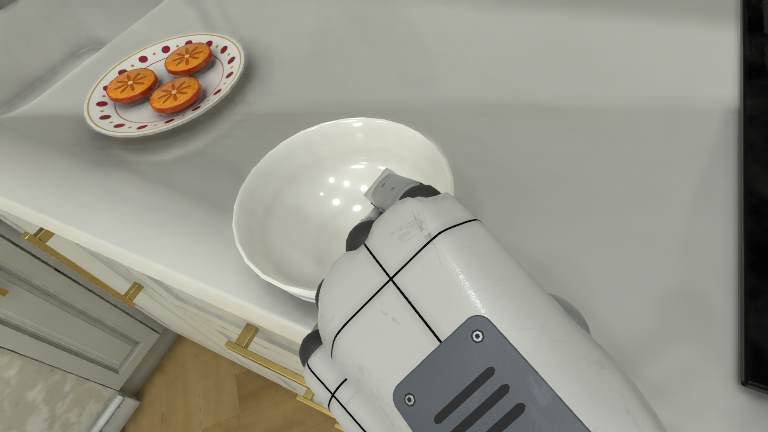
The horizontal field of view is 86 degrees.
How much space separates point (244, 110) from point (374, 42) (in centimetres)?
16.7

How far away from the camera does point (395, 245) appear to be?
0.403ft

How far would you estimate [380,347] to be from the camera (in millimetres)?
115

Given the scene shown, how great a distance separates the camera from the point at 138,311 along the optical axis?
113.0 centimetres

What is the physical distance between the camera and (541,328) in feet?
0.34

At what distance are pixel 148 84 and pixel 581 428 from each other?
51.9 cm

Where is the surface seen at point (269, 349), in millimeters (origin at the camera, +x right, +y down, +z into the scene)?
(-166, 193, 600)

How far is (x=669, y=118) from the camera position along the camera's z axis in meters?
0.34

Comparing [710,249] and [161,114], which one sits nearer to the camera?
[710,249]

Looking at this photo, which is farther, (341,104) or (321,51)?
(321,51)

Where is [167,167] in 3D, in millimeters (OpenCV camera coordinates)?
(-210, -47, 401)

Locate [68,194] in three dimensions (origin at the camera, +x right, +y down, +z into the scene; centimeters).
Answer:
(-30.4, -2.1, 39.9)

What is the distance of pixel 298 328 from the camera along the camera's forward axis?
0.932 ft

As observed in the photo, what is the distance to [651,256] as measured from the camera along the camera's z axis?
275 mm

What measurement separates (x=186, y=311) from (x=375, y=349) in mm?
647

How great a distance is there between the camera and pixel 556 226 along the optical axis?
299mm

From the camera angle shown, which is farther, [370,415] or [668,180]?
[668,180]

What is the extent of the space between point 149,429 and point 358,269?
1.36 metres

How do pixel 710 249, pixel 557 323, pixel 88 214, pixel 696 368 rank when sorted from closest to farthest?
1. pixel 557 323
2. pixel 696 368
3. pixel 710 249
4. pixel 88 214

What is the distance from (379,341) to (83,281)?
3.643 ft

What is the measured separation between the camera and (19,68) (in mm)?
895

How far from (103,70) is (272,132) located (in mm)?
297

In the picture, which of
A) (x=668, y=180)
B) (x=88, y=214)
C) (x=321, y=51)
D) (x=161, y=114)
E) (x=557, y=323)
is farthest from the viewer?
(x=321, y=51)
